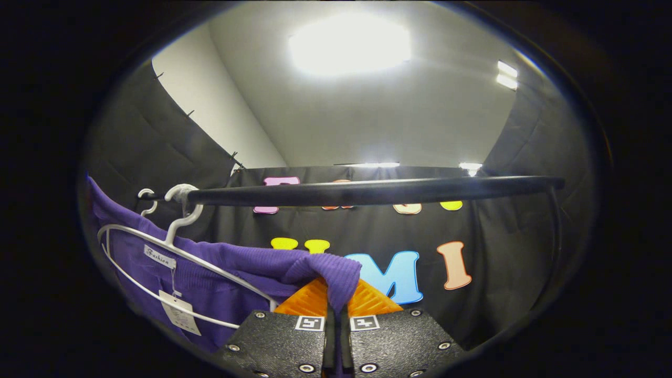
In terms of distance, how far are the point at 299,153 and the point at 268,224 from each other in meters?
2.096

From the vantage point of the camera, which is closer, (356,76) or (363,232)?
(363,232)

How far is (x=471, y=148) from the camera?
217.7 cm

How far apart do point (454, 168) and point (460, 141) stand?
168.5 cm

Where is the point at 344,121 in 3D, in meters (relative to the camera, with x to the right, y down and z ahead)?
(0.093, -1.078, 2.039)

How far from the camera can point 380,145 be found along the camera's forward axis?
2.453 m

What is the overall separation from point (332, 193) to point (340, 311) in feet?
0.284

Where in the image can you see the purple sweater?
(252, 268)

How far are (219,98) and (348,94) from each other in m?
1.482

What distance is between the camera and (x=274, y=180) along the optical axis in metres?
1.100

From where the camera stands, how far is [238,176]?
114.0cm

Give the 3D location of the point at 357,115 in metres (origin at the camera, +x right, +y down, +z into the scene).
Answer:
(0.258, -1.123, 1.943)

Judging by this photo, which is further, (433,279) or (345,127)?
(345,127)

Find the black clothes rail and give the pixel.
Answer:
(367, 189)

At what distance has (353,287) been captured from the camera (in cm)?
10.0

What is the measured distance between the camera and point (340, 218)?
2.880 feet

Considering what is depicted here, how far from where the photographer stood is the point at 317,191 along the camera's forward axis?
0.347 ft

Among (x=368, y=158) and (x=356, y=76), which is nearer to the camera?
(x=356, y=76)

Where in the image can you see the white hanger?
[169,242]

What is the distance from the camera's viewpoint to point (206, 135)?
92.4 centimetres

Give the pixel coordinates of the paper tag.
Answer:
(179,313)
